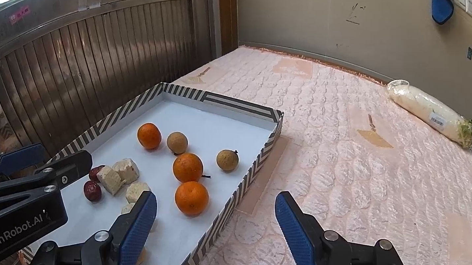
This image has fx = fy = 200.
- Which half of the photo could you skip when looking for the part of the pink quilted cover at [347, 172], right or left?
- left
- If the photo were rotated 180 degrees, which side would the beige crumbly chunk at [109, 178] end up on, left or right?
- right
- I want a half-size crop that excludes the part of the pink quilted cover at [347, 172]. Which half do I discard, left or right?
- right
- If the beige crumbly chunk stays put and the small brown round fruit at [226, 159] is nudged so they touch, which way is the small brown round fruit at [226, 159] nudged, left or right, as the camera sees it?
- left
